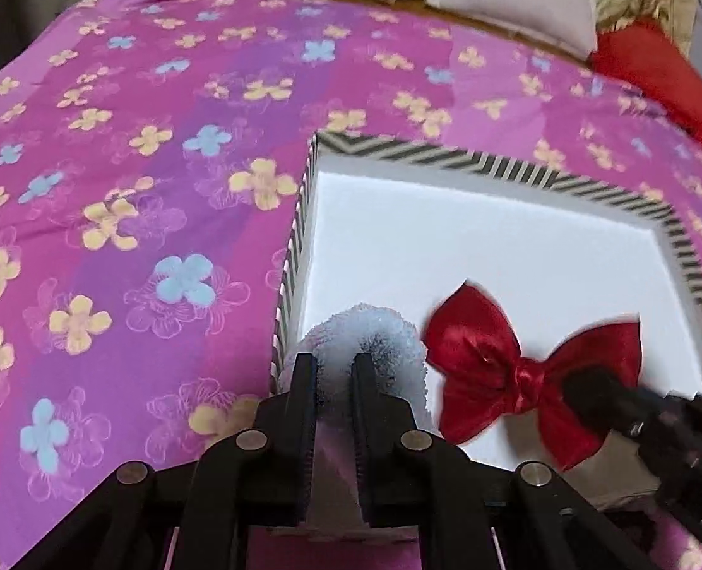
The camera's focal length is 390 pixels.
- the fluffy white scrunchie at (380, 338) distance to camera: 0.12 meters
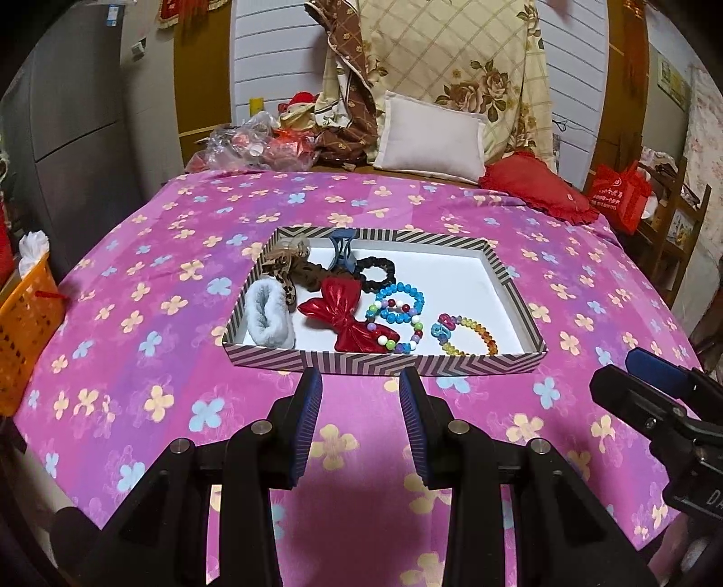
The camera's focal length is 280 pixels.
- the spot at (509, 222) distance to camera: 0.56 meters
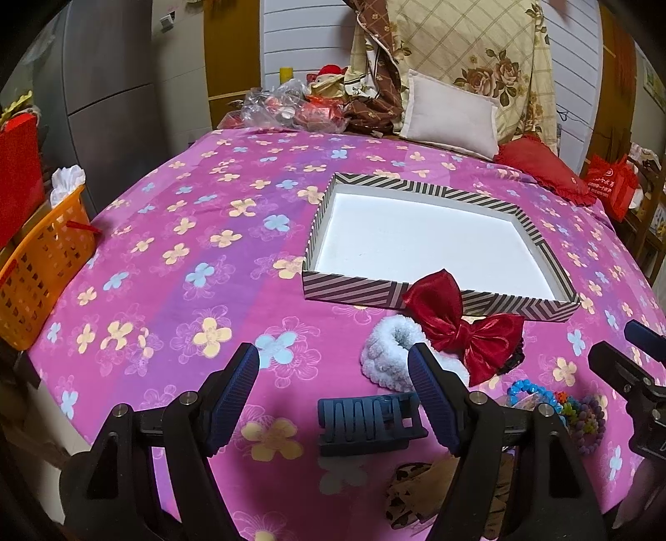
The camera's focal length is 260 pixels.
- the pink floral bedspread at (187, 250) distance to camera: 0.30 meters
